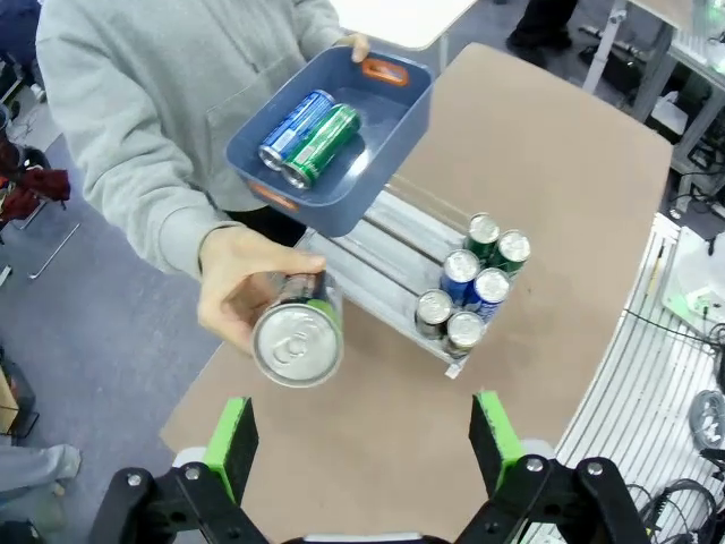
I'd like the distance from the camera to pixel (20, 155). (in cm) Approximately 156.9cm.
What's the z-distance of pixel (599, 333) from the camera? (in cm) About 65.4cm.
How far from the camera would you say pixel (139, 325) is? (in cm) Depth: 172.4cm.
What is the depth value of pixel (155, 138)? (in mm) About 457mm.
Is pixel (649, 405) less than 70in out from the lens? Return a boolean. True
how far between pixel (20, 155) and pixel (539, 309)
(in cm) Around 244.8cm, point to point.
